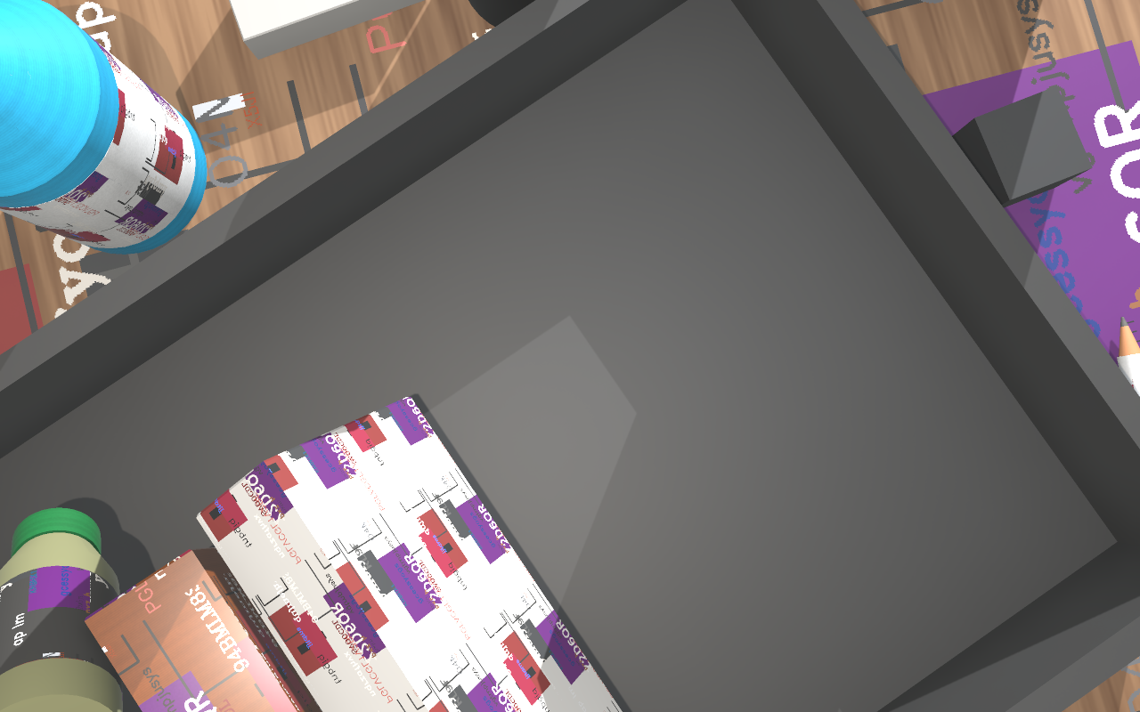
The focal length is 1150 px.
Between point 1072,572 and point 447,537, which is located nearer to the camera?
point 447,537

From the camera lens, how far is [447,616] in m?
0.39

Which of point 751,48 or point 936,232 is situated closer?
point 936,232

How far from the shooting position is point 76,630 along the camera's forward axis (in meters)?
0.36

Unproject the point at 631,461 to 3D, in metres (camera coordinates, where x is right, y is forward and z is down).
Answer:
(0.024, 0.460, 0.042)

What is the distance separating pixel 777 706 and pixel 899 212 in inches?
7.89

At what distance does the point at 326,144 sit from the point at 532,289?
10.8 cm

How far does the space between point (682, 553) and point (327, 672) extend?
15.2cm

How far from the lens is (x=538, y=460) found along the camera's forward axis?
460 mm

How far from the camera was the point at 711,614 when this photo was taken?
45.5cm

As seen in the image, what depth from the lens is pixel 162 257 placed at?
0.39 metres

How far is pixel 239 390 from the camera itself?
46.2 cm

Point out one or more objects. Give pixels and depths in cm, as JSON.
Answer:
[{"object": "bottle", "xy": [54, 617], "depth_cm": 36.4}]

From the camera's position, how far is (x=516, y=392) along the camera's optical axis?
462 millimetres

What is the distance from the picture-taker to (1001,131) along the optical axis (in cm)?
43.9

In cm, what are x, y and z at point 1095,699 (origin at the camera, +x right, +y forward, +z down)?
(20.9, 45.6, 13.6)

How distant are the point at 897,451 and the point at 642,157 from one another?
15.7cm

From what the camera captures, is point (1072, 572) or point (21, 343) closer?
point (21, 343)
